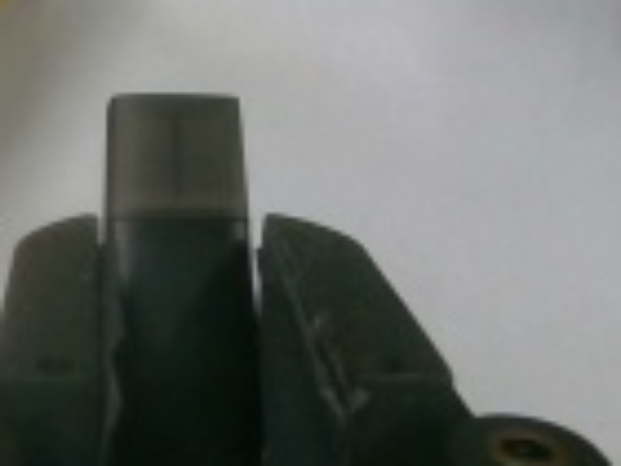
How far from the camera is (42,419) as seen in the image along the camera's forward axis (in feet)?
0.234

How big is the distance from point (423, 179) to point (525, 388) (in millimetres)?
82

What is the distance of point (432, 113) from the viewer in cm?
36.0

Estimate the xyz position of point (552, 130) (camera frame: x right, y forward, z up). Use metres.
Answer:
(0.080, 0.360, 0.035)

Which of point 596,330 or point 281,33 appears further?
point 281,33

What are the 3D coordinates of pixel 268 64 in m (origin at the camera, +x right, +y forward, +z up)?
(-0.017, 0.369, 0.064)

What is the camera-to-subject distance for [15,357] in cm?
7.5

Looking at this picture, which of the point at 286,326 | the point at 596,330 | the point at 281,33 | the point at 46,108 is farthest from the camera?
the point at 281,33

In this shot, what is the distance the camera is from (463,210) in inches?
13.00

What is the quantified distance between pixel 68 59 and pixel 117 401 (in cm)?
29.3

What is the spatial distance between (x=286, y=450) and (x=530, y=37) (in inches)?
13.11

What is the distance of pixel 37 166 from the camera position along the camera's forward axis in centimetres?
32.0

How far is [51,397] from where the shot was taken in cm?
7.2

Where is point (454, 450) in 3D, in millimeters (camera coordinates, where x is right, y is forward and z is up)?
(10, 72, -15)

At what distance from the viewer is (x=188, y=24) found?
14.93 inches

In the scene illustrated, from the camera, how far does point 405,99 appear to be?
363mm

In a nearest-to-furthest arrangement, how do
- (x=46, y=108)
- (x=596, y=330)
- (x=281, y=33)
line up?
(x=596, y=330)
(x=46, y=108)
(x=281, y=33)

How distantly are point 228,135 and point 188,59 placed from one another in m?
0.277

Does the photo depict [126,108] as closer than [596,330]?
Yes

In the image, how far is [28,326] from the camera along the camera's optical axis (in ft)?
0.259

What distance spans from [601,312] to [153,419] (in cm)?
24.2

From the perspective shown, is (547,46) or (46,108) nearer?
(46,108)
